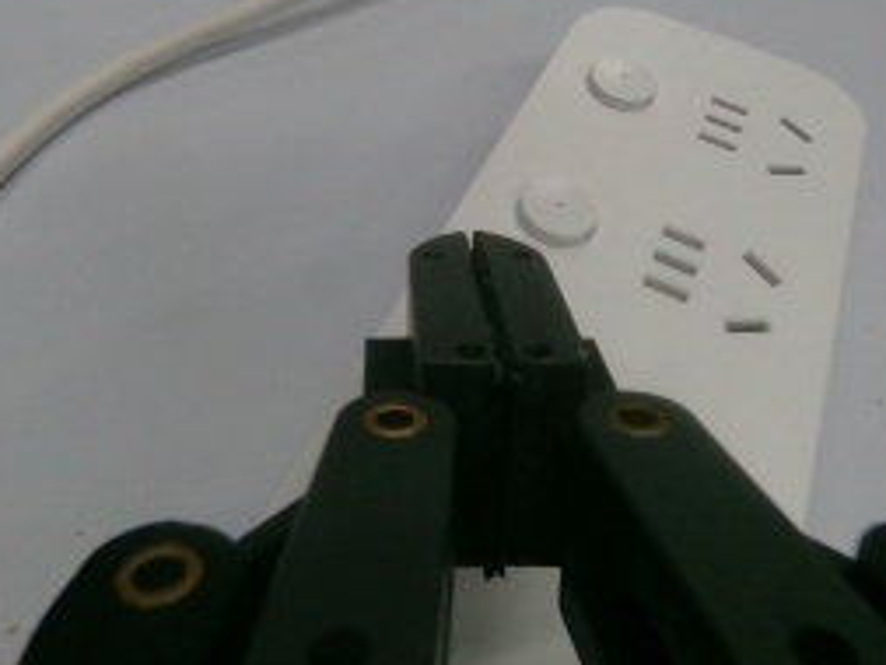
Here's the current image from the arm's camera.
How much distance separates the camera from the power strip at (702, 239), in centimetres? 13.7 centimetres.
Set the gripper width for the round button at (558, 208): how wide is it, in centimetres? 1.5 centimetres.
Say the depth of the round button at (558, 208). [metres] 0.137 metres.
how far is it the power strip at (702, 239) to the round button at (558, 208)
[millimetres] 27 millimetres.
